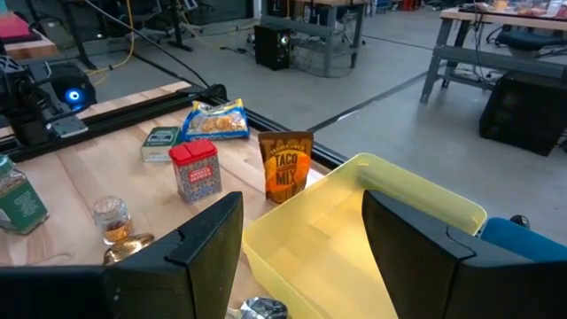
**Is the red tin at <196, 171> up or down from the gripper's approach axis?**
down

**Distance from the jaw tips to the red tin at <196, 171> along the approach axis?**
0.299 metres

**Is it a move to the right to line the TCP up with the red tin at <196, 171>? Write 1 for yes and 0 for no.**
0

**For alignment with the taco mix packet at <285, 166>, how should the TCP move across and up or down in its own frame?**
0.006 metres left, 0.106 metres down

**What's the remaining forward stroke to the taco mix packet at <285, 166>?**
0.298 metres

